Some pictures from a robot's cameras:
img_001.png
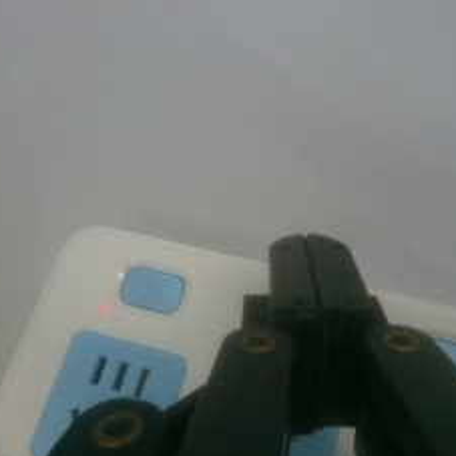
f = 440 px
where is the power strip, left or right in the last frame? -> left
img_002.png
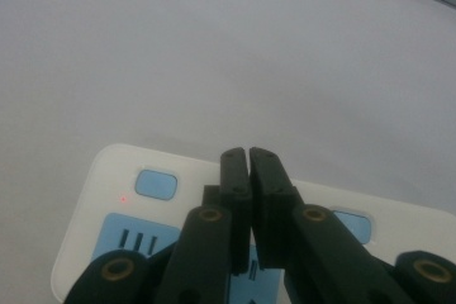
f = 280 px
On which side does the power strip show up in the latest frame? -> left
